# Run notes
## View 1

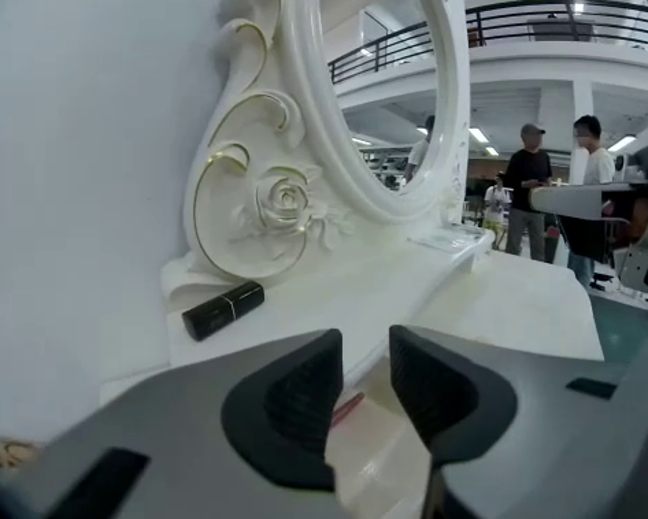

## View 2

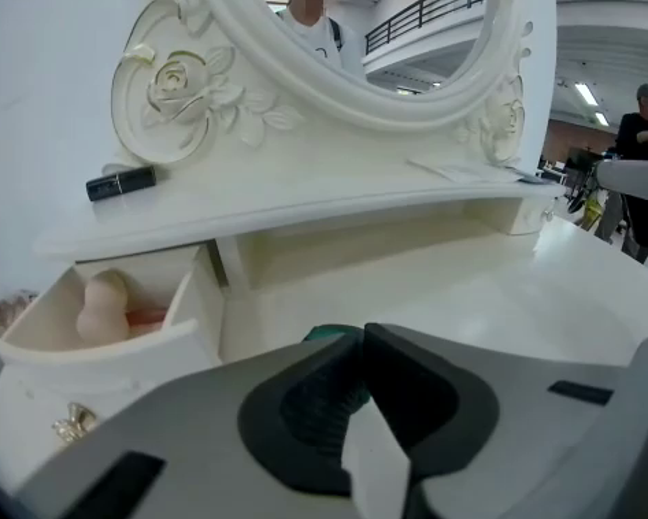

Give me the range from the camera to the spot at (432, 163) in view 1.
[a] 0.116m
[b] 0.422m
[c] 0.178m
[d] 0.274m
[b] 0.422m
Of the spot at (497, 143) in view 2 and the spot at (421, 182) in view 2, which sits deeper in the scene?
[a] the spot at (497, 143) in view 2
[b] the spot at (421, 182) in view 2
[a] the spot at (497, 143) in view 2
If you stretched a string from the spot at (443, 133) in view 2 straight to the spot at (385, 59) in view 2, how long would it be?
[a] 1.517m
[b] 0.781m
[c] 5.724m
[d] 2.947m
[c] 5.724m
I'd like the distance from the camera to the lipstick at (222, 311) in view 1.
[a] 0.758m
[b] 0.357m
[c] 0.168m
[c] 0.168m
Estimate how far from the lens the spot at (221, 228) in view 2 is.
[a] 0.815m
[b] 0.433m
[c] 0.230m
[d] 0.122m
[d] 0.122m
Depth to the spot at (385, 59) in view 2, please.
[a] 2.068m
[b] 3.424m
[b] 3.424m
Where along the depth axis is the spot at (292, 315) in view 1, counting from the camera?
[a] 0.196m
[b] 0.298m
[a] 0.196m
